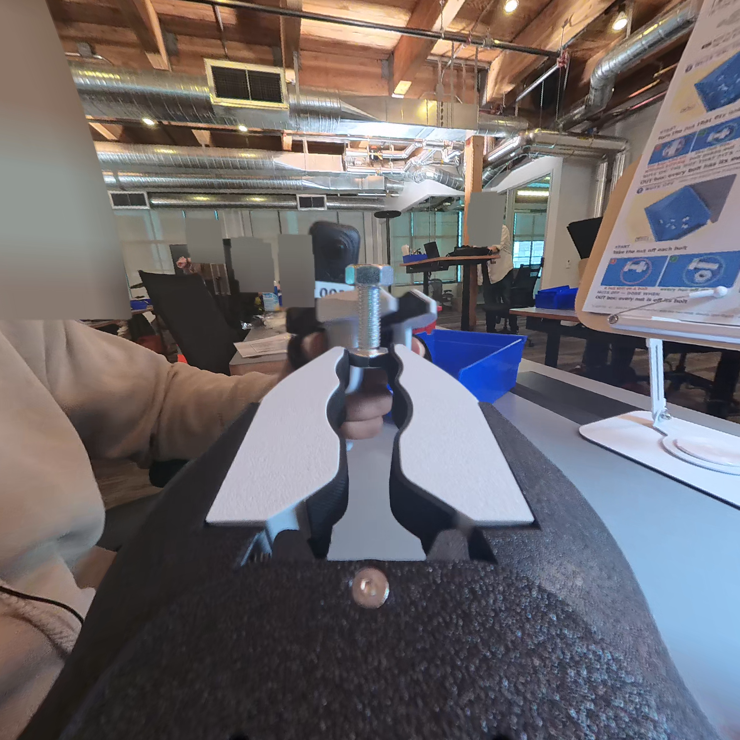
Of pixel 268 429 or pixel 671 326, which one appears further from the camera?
pixel 671 326

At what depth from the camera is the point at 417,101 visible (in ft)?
11.256

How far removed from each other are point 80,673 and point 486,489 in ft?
0.241

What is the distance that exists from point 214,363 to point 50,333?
934 mm

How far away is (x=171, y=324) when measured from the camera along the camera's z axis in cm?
103.7

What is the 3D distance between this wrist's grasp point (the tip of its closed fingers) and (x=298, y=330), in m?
0.084

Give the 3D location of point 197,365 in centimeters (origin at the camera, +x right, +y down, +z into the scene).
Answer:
(-59.6, -1.4, 107.0)

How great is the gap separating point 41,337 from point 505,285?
3.943 metres

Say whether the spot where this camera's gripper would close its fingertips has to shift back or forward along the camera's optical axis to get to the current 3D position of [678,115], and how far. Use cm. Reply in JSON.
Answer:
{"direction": "forward", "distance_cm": 22.8}

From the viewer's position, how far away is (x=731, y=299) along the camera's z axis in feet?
1.001

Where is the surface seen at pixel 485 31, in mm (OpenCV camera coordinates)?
(1221, -3583, 3285)

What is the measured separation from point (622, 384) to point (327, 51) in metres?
4.407

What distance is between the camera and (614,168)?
13.865ft

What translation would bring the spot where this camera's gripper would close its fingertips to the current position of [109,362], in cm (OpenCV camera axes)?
(-27.5, 0.1, 18.4)

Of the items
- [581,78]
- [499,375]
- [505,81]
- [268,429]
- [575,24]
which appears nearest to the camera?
[268,429]

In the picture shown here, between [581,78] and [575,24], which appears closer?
[575,24]

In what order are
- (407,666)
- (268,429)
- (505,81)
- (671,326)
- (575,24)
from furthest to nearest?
(505,81), (575,24), (671,326), (268,429), (407,666)

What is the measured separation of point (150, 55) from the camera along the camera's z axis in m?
2.851

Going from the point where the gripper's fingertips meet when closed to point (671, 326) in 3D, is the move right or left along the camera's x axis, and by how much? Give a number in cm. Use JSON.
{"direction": "right", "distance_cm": 32.7}

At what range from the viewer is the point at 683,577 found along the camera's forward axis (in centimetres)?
22.8

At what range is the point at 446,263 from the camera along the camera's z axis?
3.450 m

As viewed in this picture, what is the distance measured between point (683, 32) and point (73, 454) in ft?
14.113

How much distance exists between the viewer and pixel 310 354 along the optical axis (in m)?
0.225

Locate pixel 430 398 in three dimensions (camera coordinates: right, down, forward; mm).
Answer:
(19, 9, 97)

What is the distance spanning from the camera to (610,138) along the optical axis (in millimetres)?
3967

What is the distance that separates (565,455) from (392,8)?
14.291ft

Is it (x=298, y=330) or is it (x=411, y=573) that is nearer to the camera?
(x=411, y=573)
